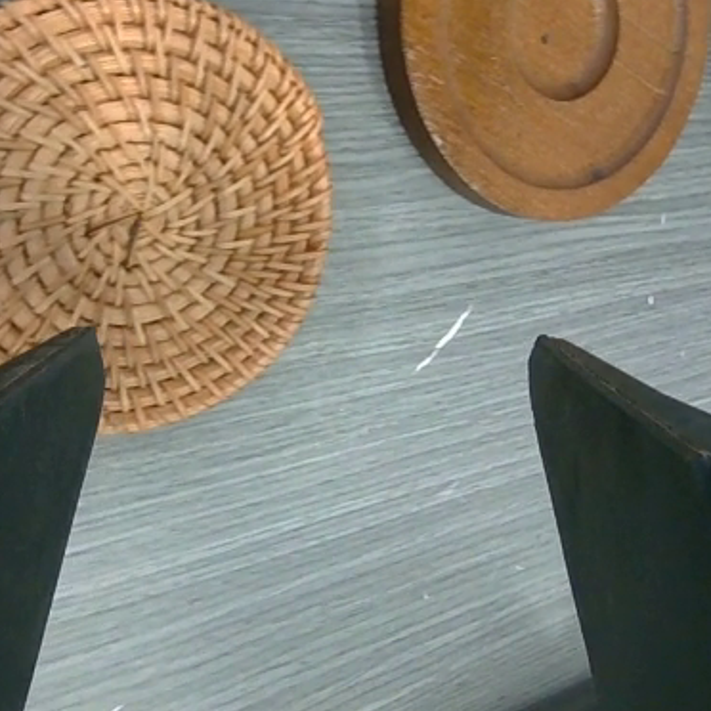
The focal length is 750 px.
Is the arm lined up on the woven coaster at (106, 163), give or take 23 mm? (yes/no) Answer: no
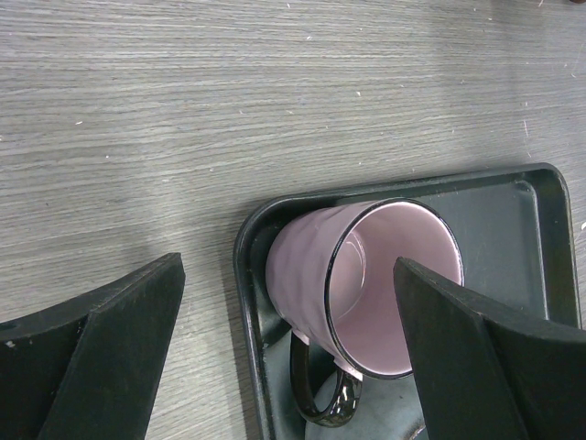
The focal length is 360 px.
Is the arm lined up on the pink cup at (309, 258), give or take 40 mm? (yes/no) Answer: yes
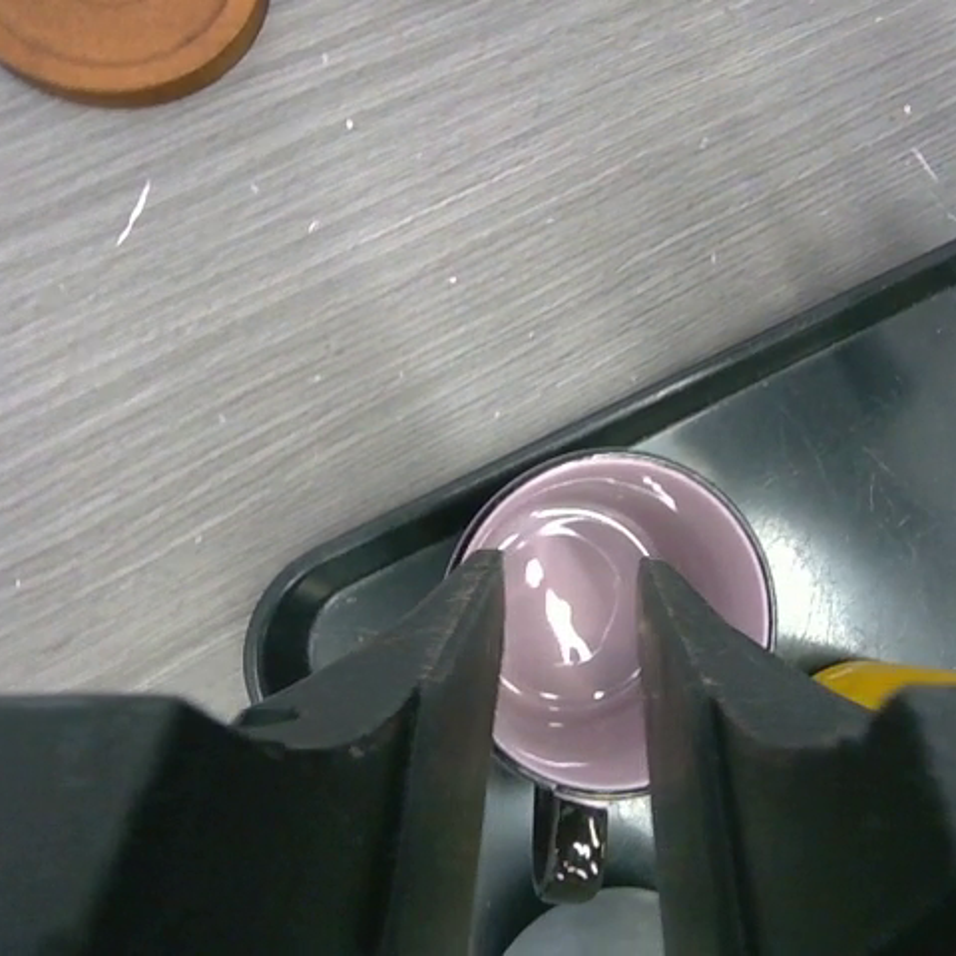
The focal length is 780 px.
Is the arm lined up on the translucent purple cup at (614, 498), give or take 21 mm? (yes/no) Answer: no
